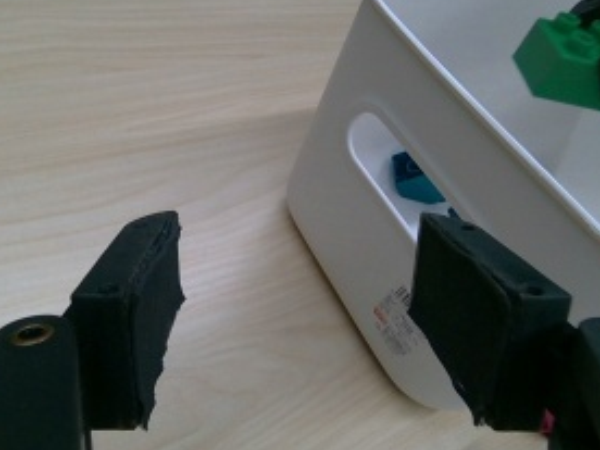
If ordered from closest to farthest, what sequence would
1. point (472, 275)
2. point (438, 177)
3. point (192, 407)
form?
point (472, 275) < point (438, 177) < point (192, 407)

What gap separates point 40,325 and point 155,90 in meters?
0.297

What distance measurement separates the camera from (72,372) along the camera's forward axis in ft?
0.198

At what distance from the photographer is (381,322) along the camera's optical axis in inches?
9.39

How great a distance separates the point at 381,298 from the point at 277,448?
0.086 metres

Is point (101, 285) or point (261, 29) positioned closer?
point (101, 285)

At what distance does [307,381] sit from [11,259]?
0.164 m

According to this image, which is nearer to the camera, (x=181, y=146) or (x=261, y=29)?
(x=181, y=146)

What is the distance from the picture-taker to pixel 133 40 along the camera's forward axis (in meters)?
0.361

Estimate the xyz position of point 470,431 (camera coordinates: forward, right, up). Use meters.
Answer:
(0.257, 0.090, -0.109)

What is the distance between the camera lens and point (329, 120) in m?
0.235

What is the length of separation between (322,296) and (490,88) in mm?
201

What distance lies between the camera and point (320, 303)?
27.4 centimetres

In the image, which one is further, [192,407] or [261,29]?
[261,29]

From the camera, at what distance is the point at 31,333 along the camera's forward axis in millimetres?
68

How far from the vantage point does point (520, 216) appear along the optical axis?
161 mm

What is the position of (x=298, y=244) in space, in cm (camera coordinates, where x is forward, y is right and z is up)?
(29.4, -0.1, -1.2)

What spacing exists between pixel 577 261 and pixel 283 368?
14.5 cm

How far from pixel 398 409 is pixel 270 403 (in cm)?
7.0

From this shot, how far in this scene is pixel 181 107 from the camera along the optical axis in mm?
333

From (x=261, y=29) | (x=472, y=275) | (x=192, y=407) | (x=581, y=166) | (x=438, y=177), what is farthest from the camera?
(x=261, y=29)

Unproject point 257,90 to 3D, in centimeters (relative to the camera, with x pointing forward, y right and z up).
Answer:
(37.2, -3.4, 10.7)

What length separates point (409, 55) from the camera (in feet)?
0.595
